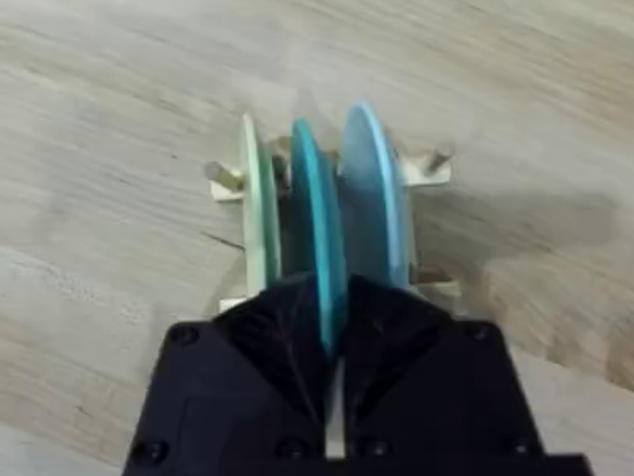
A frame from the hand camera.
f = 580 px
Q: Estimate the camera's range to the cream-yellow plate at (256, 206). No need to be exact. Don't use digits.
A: twenty-one centimetres
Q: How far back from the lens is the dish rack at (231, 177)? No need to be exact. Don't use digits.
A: thirty centimetres
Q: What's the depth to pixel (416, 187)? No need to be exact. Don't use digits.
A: thirty-one centimetres
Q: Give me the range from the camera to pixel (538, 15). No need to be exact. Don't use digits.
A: thirty-two centimetres
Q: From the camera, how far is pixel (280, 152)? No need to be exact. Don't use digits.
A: thirty-two centimetres
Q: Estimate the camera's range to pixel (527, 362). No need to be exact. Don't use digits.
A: thirty-one centimetres
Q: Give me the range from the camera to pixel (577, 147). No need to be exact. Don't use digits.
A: thirty-two centimetres
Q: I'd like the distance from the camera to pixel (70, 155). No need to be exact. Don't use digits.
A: thirty-two centimetres
